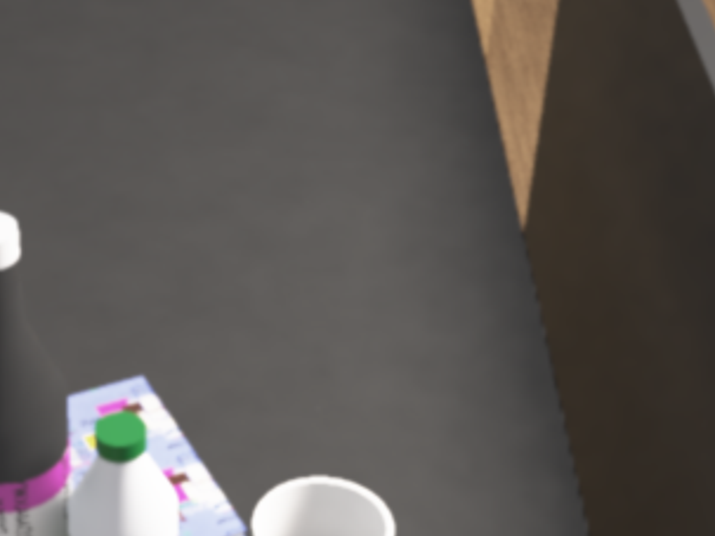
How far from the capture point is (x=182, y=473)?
1.20 metres

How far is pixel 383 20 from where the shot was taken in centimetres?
179.3

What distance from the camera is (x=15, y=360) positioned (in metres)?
0.95

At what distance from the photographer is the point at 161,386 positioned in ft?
4.25
